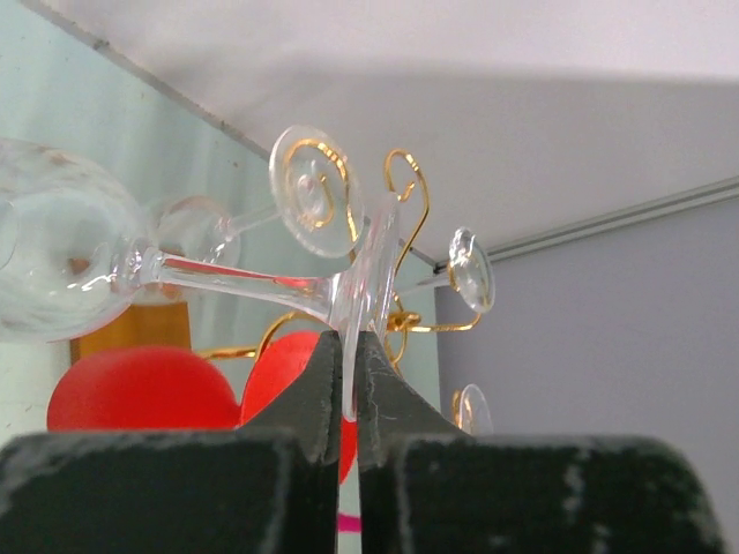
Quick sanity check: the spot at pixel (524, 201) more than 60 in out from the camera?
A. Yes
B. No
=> B
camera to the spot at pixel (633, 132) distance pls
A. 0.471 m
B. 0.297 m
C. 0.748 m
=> C
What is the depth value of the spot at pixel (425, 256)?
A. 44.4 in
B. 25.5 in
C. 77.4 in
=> A
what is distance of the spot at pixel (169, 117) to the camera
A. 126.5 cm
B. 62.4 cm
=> B
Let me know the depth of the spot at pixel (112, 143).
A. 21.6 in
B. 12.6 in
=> A
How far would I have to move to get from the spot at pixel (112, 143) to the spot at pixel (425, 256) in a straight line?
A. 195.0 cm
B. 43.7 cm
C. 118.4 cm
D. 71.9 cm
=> D
